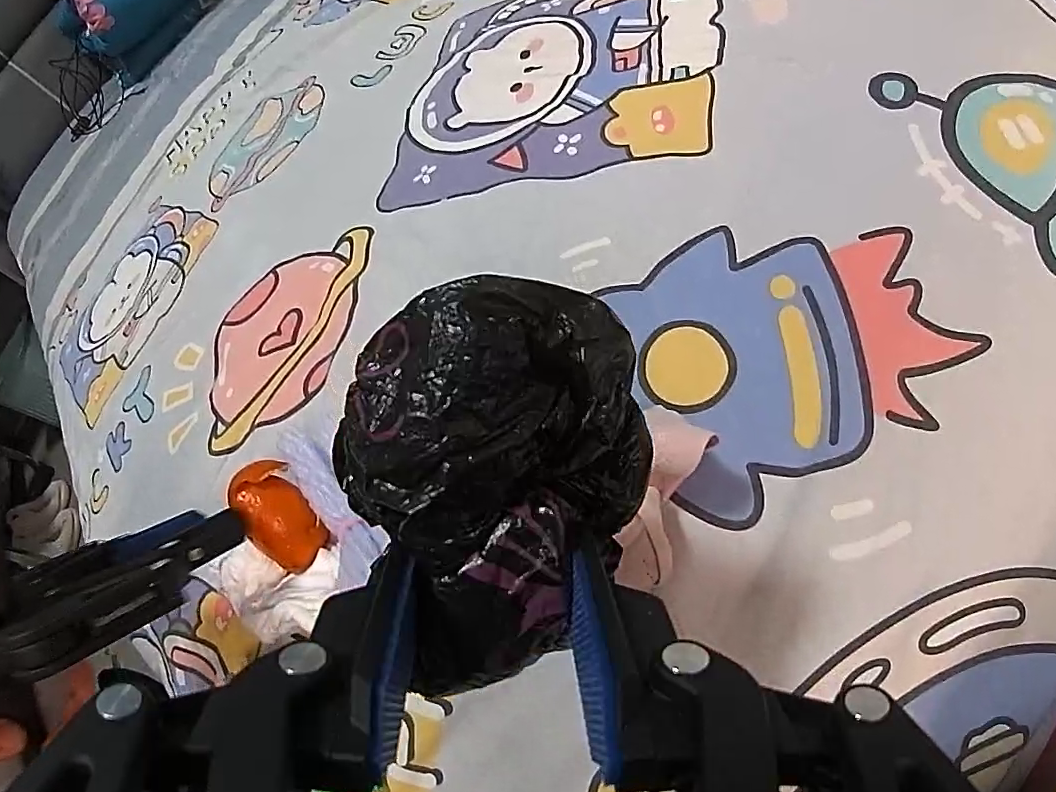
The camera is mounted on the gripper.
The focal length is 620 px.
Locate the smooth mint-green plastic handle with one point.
No smooth mint-green plastic handle in view
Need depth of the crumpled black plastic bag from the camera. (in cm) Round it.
11
